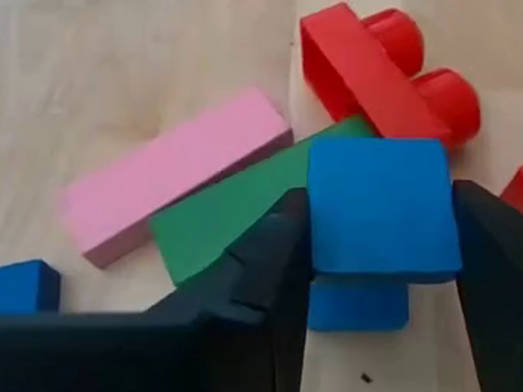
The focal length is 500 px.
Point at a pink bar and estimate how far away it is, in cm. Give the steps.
Position in the image: (238, 130)
Opposite edges: (72, 234), (278, 114)
Size in pixels = sqrt((278 - 72)^2 + (234 - 114)^2) = 238 px
Actual size ≈ 7.4 cm
Depth = focal length * actual size / size in pixels = 500 * 7.4 / 238 = 15.5 cm
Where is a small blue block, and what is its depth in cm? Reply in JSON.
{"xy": [16, 289], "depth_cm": 13.9}
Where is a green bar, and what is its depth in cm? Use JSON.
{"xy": [198, 226], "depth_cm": 14.7}
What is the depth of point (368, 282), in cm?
9.8
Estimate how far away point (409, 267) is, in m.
0.092
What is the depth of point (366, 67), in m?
0.157
